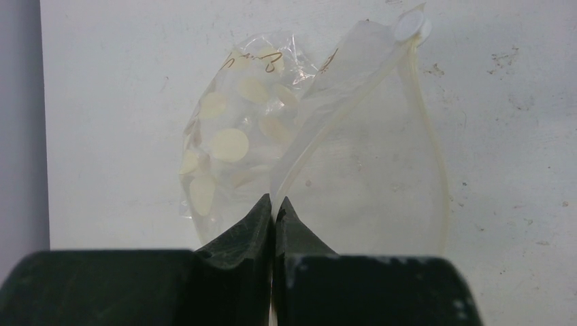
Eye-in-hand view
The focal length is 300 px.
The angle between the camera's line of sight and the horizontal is 79°.
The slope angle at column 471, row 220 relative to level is 0°.
